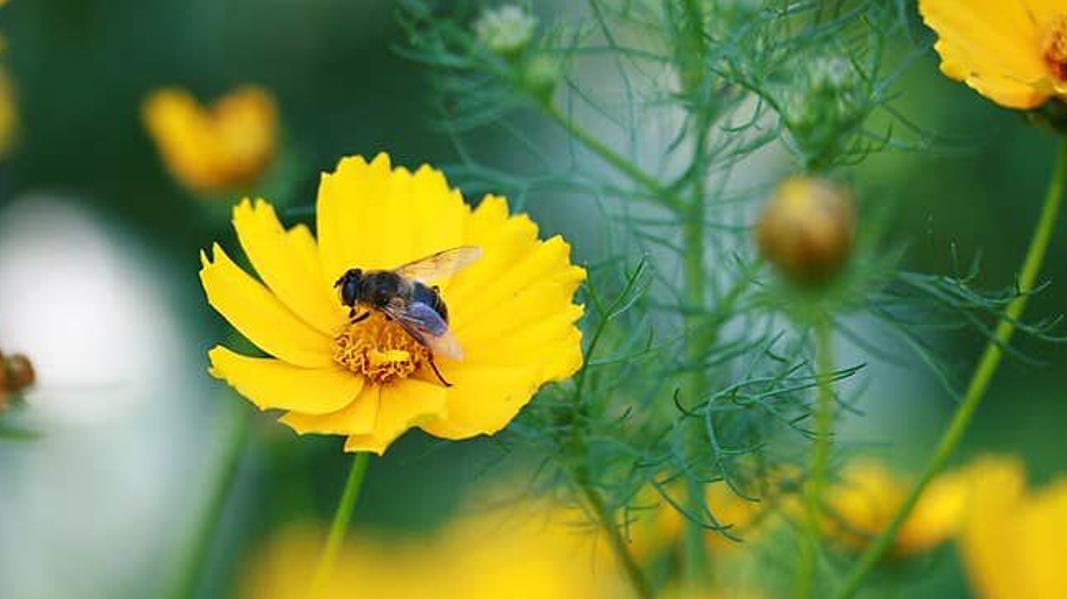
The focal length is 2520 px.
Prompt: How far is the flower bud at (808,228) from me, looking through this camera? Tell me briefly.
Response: Somewhere near 266 mm.

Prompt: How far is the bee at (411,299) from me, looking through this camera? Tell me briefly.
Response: Somewhere near 320 mm.

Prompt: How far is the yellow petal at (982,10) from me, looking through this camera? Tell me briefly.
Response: Somewhere near 310 mm.

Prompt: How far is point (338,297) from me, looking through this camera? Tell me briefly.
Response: Somewhere near 333 mm.

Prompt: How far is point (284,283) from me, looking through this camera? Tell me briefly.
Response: Somewhere near 319 mm.

